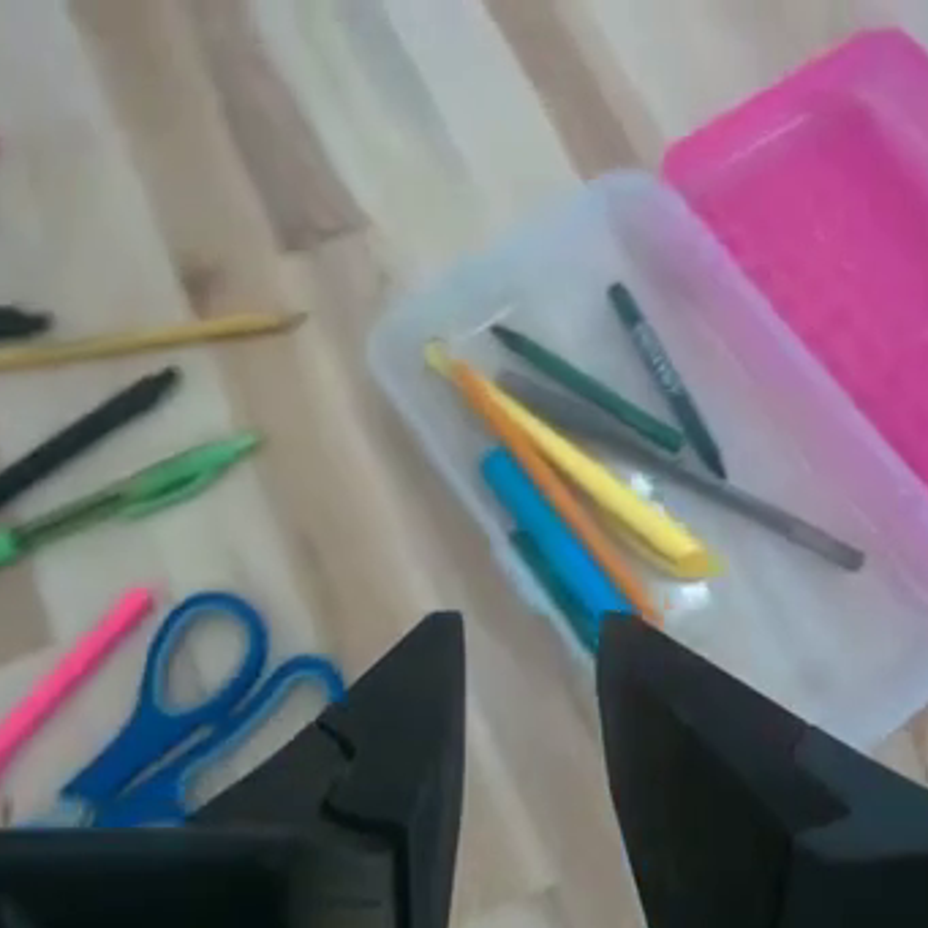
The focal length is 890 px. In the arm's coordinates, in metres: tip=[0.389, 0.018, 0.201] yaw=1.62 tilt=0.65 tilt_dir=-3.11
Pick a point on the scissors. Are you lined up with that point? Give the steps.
Scissors: pixel (129, 787)
Spot straight below the gripper: (473, 718)
Error right in the image ≈ -0.118 m
Error up in the image ≈ -0.024 m
Image right, in the arm's axes = (cos(yaw), sin(yaw)) = (cos(1.62), sin(1.62)) = (-0.049, 0.999)
Image up, in the arm's axes = (-sin(yaw), cos(yaw)) = (-0.999, -0.049)
Move = error right × image right + error up × image up = -0.118 × (-0.049, 0.999) + (-0.024) × (-0.999, -0.049) = (0.030, -0.117) m
New position = tip + move = (0.389, 0.018) + (0.030, -0.117) = (0.419, -0.099) m
Distance to move = √(0.030² + (-0.117)²) = 0.121 m
Lined up (within 0.02 m)? 0.121 ≥ 0.02, so no
